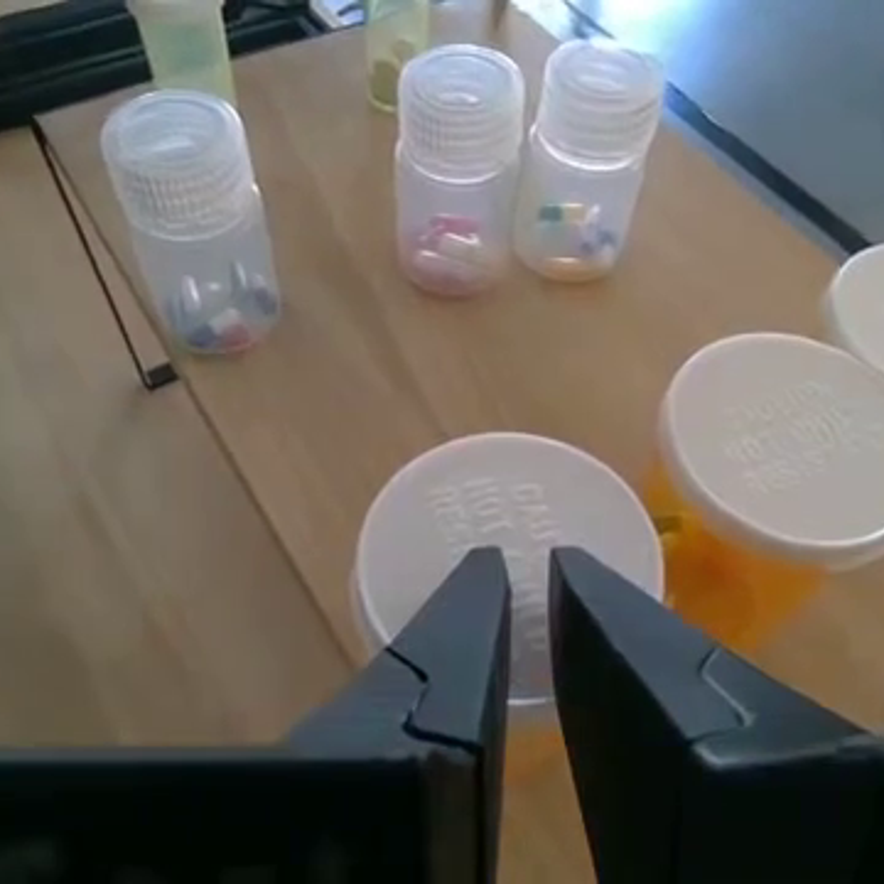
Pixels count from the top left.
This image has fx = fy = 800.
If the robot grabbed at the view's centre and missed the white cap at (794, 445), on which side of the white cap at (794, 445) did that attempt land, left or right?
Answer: Left.
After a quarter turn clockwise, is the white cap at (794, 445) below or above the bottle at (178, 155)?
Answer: Below.
